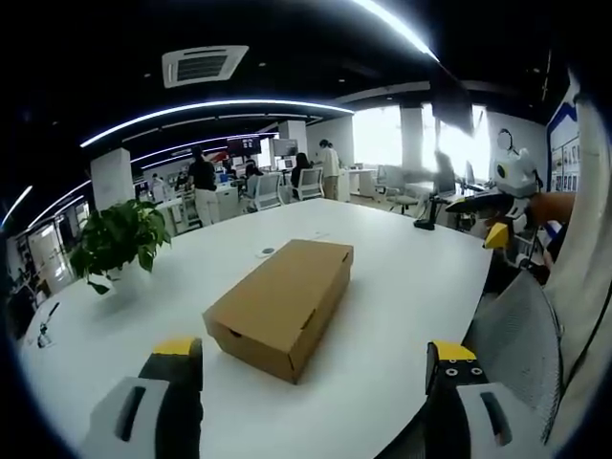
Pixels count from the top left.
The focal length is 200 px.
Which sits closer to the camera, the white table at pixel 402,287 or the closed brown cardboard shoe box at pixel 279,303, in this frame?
Pretty sure it's the closed brown cardboard shoe box.

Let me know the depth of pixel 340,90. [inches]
Roughly 143.0 inches.

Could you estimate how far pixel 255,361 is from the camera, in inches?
10.1 inches from the camera.

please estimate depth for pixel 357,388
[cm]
Pixel 357,388 sits about 23.2 centimeters away.

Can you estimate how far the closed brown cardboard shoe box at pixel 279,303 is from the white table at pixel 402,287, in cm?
It comes to 29.8 centimeters.

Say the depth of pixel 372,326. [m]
Estimated at 0.342 meters.

